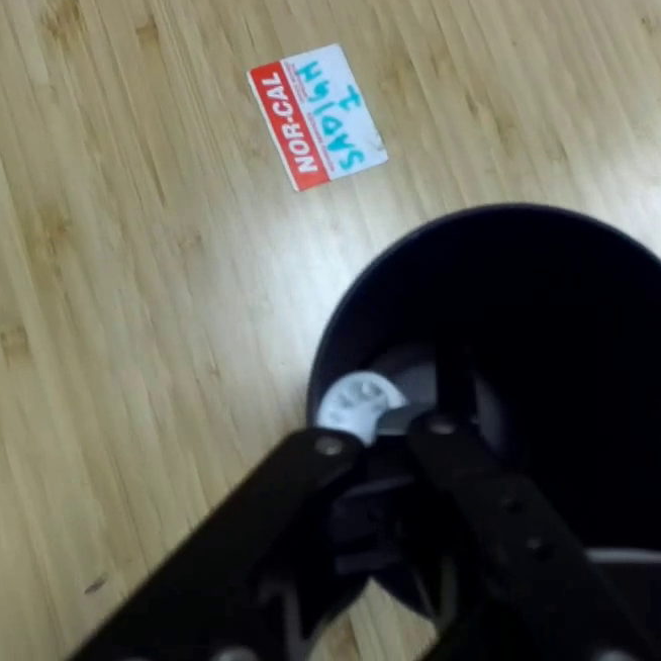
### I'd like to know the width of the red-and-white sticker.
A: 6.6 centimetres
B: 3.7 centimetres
B: 3.7 centimetres

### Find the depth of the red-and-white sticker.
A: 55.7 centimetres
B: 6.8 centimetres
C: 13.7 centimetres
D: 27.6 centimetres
D: 27.6 centimetres

